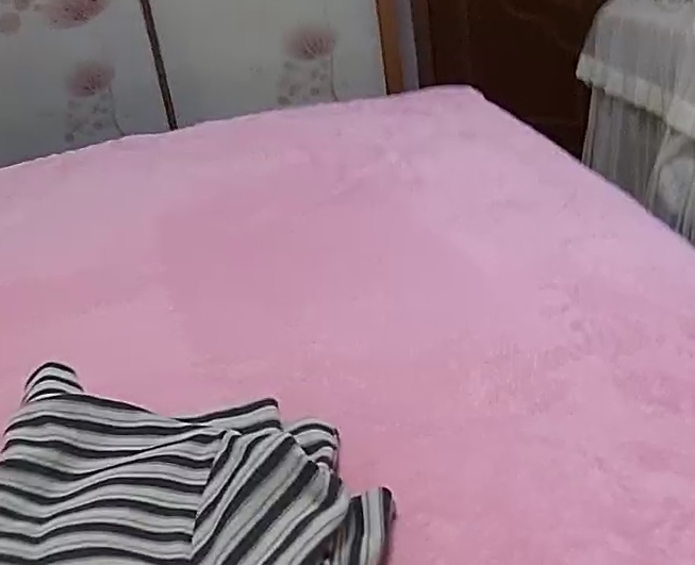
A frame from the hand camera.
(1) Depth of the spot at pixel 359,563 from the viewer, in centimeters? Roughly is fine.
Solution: roughly 30 cm
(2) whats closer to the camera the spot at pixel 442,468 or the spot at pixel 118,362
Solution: the spot at pixel 442,468
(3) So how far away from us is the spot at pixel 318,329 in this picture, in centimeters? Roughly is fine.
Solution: roughly 53 cm
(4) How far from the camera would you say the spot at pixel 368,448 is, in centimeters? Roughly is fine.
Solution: roughly 39 cm
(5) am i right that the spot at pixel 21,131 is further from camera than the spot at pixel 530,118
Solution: no
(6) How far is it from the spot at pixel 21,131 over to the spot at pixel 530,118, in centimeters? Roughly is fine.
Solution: roughly 198 cm
